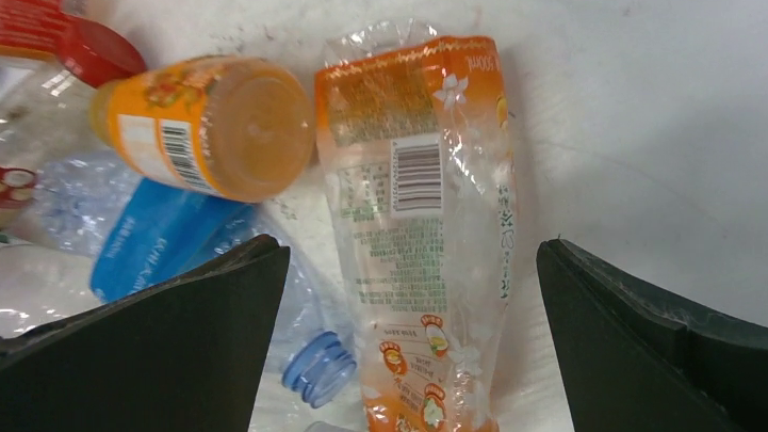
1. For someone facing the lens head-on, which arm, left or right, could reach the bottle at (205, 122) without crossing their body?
right
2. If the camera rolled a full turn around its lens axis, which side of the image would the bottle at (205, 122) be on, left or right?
left
